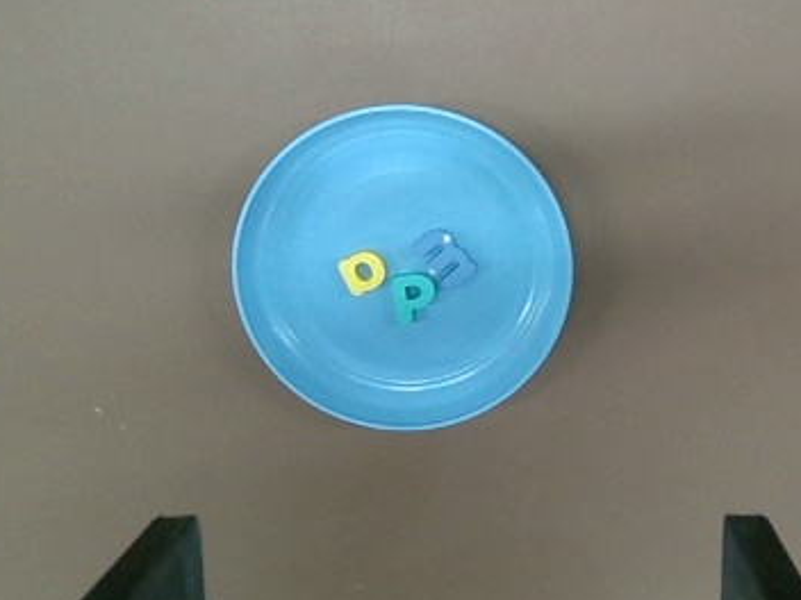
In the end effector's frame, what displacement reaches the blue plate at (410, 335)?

Left 5.8 cm, then down 5.2 cm, then forward 37.5 cm

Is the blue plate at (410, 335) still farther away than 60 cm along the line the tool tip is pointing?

No

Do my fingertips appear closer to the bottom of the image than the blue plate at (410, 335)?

Yes

